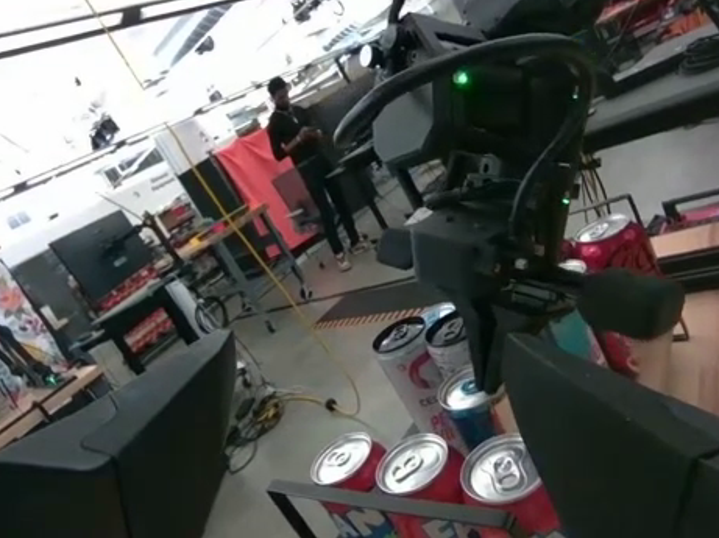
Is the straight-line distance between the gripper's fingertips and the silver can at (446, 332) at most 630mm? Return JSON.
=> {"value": true}
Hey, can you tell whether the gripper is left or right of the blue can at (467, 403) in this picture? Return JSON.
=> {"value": "left"}
